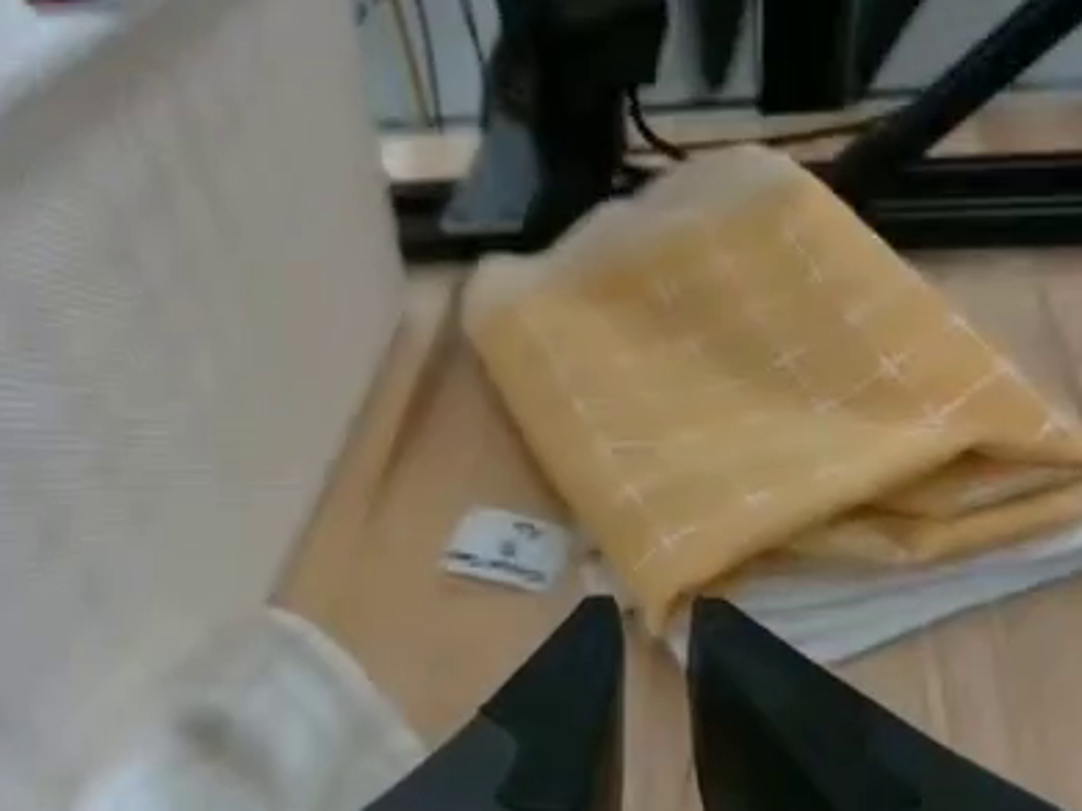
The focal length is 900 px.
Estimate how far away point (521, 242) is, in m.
0.540
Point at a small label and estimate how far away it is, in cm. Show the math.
Location: (507, 549)
Opposite edges: (455, 537), (563, 561)
Apparent span = √((563 − 455)² + (561 − 537)²) = 111 px
Physical span ≈ 5.0 cm
Depth = focal length × physical span / apparent span = 900 × 5.0 / 111 = 40.5 cm
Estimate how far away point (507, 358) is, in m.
0.442
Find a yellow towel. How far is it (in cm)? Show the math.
Location: (773, 413)
Opposite edges: (565, 497), (951, 310)
Apparent span = √((951 − 565)² + (497 − 310)²) = 429 px
Physical span ≈ 19.0 cm
Depth = focal length × physical span / apparent span = 900 × 19.0 / 429 = 39.9 cm
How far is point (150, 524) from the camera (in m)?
0.283
